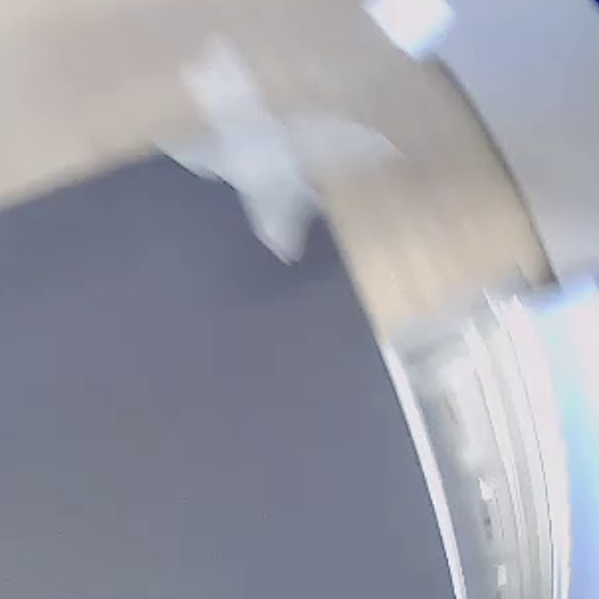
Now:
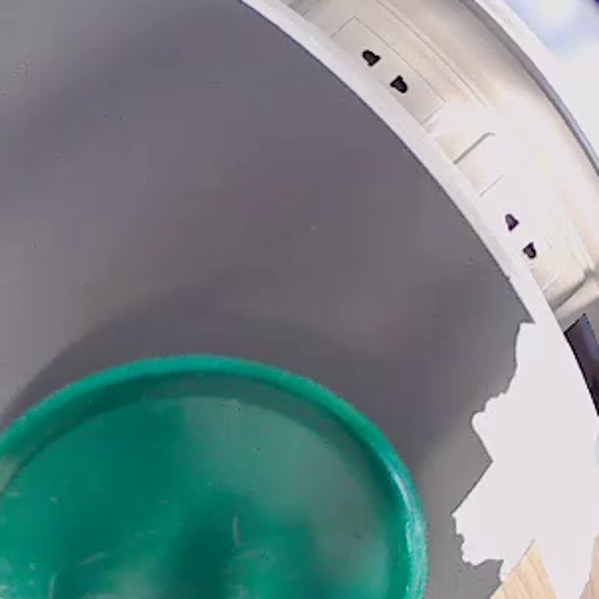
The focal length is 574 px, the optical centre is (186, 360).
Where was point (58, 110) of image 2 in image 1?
out of view
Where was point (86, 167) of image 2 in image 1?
out of view
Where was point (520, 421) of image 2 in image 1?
out of view
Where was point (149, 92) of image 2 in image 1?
out of view
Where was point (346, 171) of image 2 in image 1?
out of view
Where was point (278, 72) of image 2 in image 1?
out of view
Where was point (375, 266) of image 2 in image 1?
out of view
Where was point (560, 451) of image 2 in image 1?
out of view
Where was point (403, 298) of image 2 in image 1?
out of view
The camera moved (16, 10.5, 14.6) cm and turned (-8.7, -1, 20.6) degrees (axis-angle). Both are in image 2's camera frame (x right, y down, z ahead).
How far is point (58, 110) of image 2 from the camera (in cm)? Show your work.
Match in image 1: out of view, so can't triangulate
Depth by eye ≈ 8.4 cm
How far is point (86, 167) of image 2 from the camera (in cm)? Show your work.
Match in image 1: out of view, so can't triangulate
Depth by eye ≈ 8.4 cm
